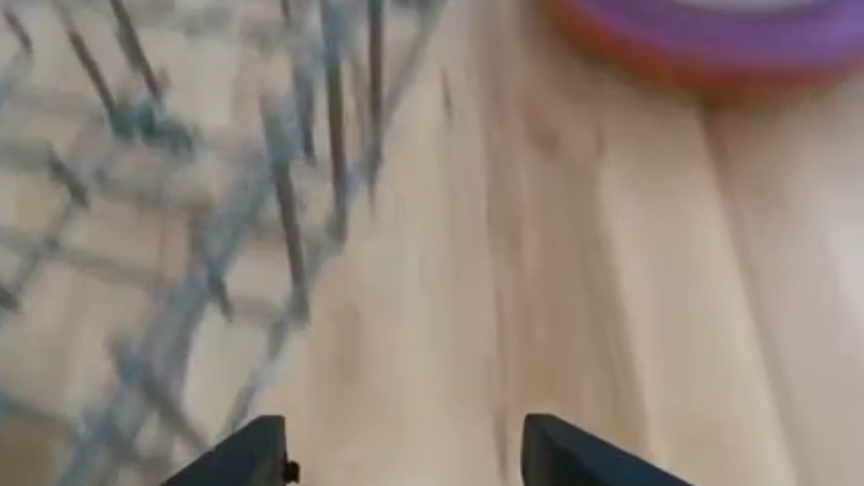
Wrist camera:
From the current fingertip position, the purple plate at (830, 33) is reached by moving twenty centimetres right, eight centimetres up and twenty-three centimetres forward.
